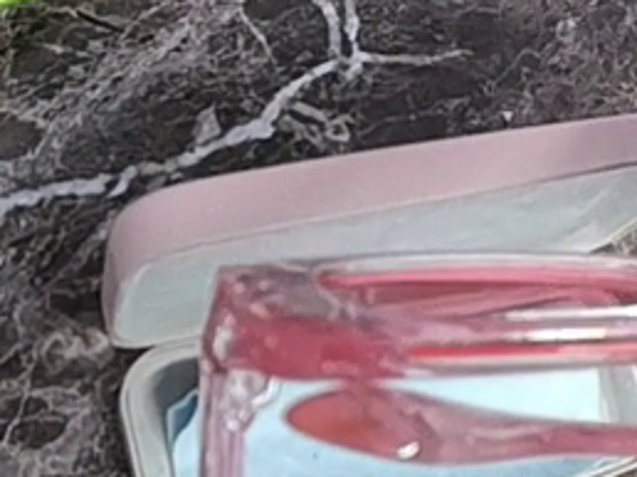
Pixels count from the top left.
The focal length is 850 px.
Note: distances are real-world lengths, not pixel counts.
Distance (point x=559, y=218, point x=25, y=344) - 14.7 cm
point x=462, y=201 distance to camera - 18.4 cm
more distant of point x=75, y=265 / point x=514, y=169 - Point x=75, y=265
